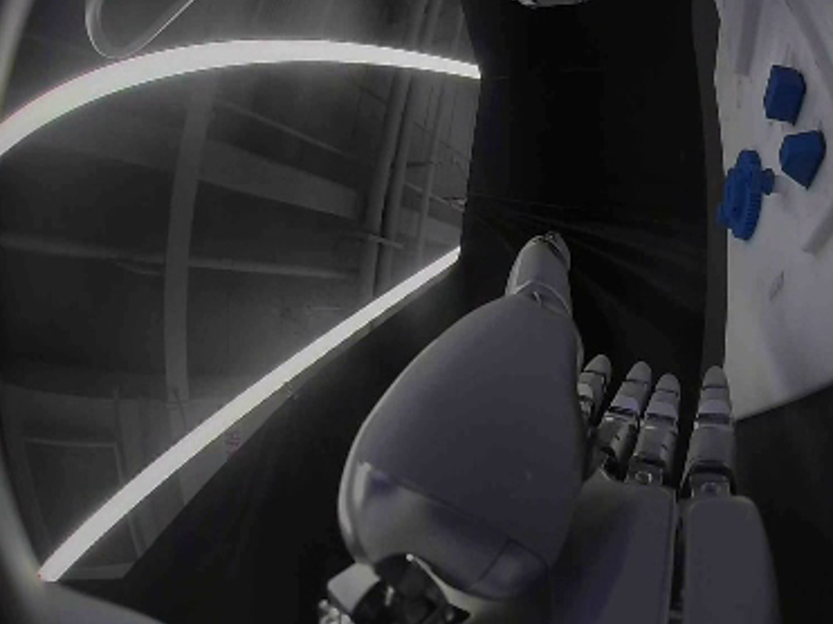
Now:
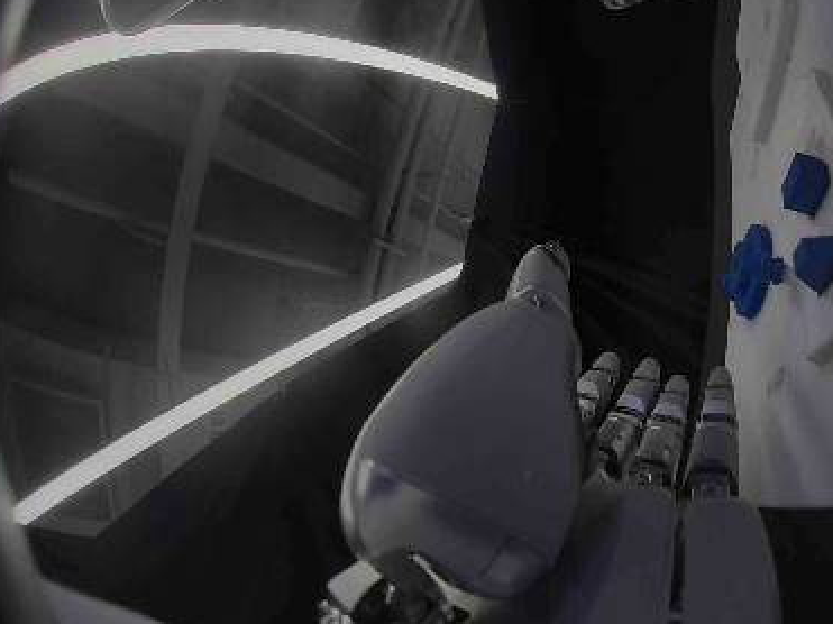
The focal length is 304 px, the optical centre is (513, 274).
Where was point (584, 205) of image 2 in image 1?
[576, 171]
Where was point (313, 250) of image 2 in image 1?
[309, 256]
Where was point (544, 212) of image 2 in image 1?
[536, 183]
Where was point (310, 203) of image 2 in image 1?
[303, 209]
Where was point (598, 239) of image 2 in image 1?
[592, 202]
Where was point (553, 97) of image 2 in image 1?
[536, 68]
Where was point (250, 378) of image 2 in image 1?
[260, 391]
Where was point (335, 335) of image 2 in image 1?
[340, 335]
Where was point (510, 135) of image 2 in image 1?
[496, 112]
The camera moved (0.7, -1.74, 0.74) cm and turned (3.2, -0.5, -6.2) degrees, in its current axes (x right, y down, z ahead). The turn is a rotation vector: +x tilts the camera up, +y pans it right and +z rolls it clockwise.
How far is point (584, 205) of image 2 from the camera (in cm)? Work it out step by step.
Match in image 1: (576, 171)
Lens distortion: too large to triangulate
Depth by eye: about 130.5 cm
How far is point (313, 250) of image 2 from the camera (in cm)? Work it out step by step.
Match in image 1: (309, 256)
Lens distortion: too large to triangulate
Depth by eye: about 198.5 cm
